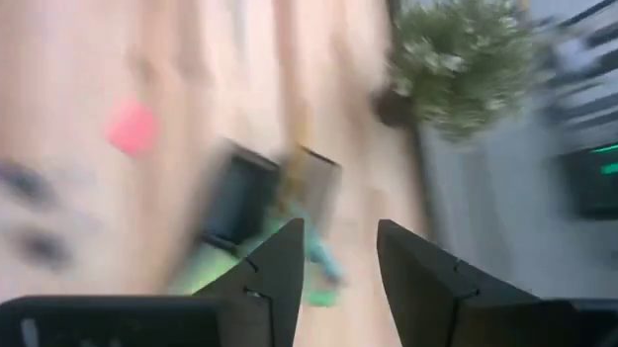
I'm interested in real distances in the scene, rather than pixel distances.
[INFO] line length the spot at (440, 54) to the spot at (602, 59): 316.3cm
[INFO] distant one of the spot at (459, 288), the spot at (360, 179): The spot at (360, 179)
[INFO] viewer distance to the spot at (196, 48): 39.5cm
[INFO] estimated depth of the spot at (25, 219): 28.3cm
